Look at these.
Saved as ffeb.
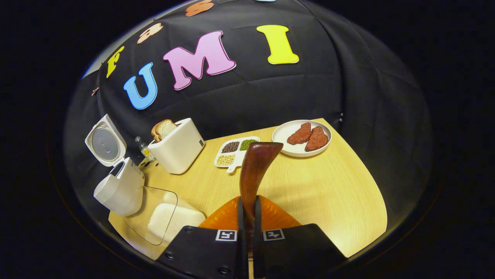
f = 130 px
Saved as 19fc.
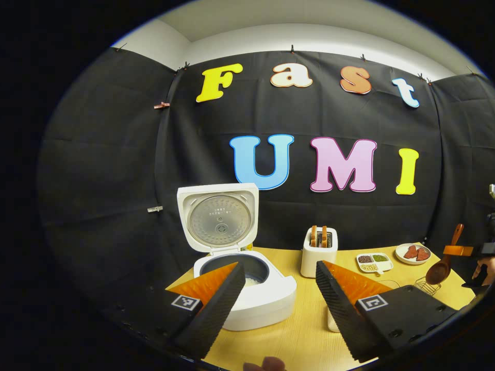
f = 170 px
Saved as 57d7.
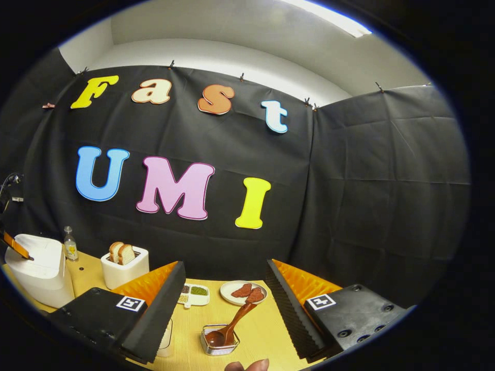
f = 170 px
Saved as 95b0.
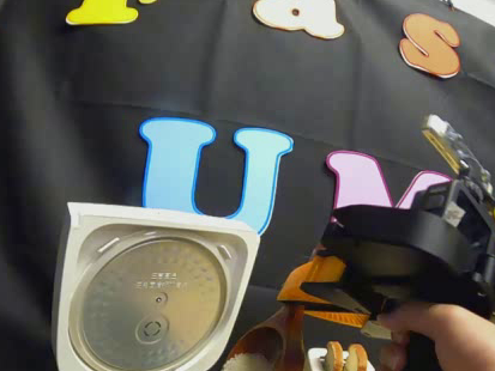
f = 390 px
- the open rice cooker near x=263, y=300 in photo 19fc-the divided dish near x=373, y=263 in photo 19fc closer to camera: The open rice cooker
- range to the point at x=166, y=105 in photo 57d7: 28.7 in
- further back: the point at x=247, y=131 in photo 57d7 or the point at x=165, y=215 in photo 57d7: The point at x=247, y=131 in photo 57d7
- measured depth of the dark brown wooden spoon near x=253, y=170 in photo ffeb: 4.0 in
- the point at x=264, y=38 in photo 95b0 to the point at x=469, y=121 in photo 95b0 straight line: 23.1 in
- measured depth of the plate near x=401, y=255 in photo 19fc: 17.7 in
